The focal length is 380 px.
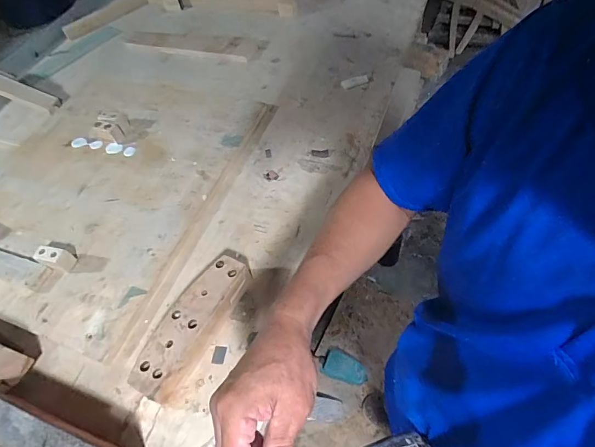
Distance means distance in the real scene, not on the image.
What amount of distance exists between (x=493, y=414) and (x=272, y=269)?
0.46m

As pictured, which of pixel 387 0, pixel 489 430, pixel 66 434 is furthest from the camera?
pixel 387 0

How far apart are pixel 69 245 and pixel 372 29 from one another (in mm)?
1015

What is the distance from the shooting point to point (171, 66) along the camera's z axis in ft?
3.79

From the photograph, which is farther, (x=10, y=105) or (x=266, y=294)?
(x=10, y=105)

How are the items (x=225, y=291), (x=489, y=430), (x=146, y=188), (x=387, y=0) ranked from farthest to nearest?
(x=387, y=0) > (x=146, y=188) > (x=225, y=291) > (x=489, y=430)

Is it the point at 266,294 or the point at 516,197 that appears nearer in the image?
the point at 516,197

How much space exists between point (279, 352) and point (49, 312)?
601 mm

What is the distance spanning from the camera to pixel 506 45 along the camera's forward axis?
26.8cm

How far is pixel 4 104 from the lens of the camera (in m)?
1.07

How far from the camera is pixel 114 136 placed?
3.101ft

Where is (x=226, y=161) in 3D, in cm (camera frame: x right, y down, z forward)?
(-16.8, -14.6, 89.0)

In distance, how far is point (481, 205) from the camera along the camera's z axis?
0.29m

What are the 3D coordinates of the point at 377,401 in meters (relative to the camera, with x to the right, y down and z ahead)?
(0.273, 0.611, 1.293)

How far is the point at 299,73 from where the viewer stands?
1.06 meters

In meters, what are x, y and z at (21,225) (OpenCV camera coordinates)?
(-0.606, 0.005, 0.827)

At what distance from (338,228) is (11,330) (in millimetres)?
665

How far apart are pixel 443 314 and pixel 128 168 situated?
785 mm

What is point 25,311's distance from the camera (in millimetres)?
711

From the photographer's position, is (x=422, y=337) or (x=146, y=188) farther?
(x=146, y=188)

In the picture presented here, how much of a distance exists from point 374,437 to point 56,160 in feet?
4.10

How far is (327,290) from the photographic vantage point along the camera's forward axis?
0.37 meters

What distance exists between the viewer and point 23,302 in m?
0.72
